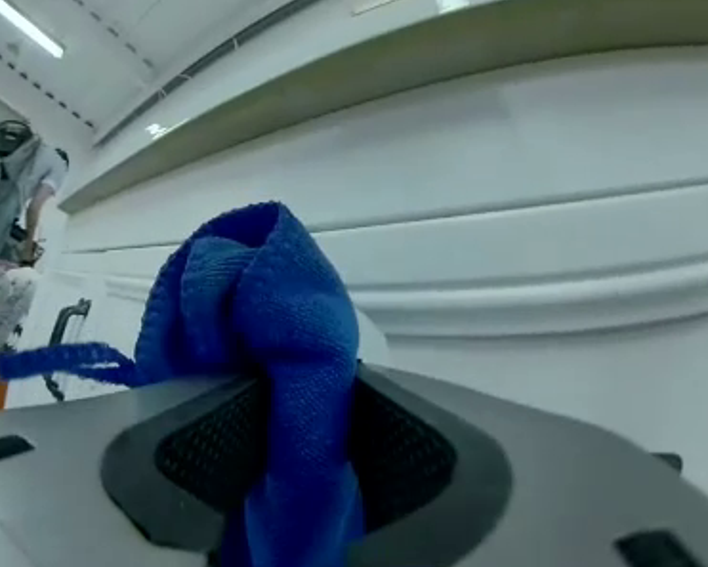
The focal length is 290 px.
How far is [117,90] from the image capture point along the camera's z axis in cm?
211.0

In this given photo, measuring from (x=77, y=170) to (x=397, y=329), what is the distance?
15.339ft

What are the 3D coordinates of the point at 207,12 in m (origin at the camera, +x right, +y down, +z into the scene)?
(-1.143, -2.147, 1.494)

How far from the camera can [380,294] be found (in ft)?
0.42

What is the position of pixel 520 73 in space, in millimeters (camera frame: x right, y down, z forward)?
(101, -114, 130)

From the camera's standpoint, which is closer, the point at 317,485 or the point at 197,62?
the point at 317,485

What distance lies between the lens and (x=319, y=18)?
1.34 metres

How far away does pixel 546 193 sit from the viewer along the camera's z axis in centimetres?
11.1

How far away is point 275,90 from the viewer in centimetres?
16.8

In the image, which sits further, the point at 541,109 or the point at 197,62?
the point at 197,62

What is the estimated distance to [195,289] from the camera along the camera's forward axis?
0.272 feet

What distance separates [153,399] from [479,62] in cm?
21.6

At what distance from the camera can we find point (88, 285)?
27.6 centimetres

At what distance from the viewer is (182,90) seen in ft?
6.29

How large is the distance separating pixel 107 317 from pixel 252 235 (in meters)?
0.26

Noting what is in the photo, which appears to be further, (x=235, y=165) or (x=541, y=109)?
(x=235, y=165)

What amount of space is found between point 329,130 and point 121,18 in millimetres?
3209

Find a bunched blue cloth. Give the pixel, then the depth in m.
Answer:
(312, 394), 0.094 m
